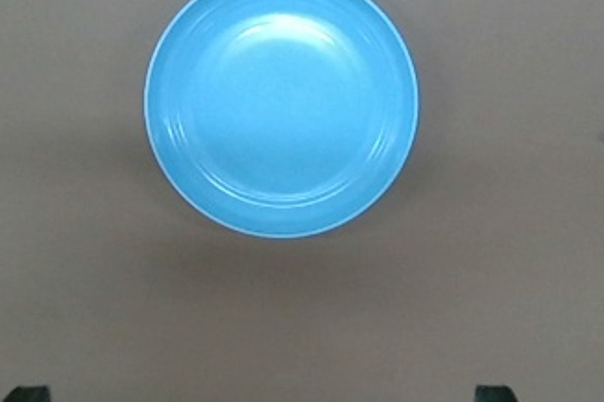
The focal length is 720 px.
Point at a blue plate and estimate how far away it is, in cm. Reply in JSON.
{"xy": [281, 94], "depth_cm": 53.4}
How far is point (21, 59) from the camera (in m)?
0.529
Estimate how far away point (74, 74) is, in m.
0.532
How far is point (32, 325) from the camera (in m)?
0.564
